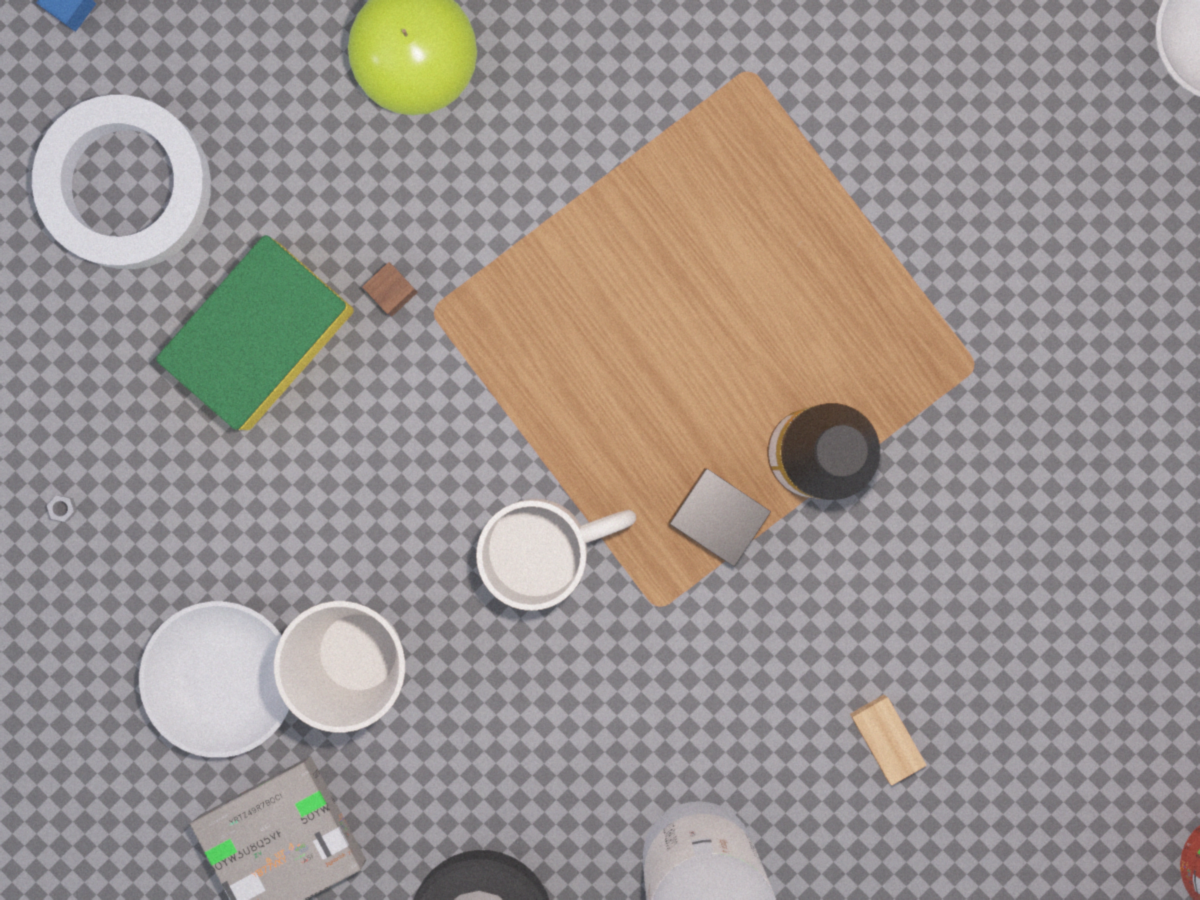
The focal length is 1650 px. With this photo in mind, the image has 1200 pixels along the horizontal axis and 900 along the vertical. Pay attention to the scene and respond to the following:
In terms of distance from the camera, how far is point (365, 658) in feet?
3.660

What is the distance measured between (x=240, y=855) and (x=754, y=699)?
357 millimetres

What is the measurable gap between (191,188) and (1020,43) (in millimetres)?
568

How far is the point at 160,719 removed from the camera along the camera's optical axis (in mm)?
1099

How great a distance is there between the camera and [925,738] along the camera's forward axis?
1119mm

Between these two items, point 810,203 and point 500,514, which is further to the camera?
point 810,203

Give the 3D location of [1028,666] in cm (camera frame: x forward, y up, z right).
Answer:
(112.0, -14.7, 29.0)

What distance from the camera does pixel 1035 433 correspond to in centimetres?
112.1

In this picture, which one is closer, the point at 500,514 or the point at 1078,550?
the point at 500,514

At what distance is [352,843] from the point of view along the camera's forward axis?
3.624 ft

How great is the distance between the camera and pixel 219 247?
3.681 feet

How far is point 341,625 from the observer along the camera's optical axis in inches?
43.93

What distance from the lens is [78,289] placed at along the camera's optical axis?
112.2 centimetres

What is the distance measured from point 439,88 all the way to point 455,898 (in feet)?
1.730

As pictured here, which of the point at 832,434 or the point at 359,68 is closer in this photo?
the point at 832,434

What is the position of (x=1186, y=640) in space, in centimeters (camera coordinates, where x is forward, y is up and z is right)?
(112.0, -12.9, 39.8)

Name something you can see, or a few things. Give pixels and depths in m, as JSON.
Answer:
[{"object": "box", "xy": [280, 838], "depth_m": 1.090}, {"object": "cup", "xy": [339, 666], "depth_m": 1.115}]

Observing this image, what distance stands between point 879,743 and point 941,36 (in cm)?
48.0
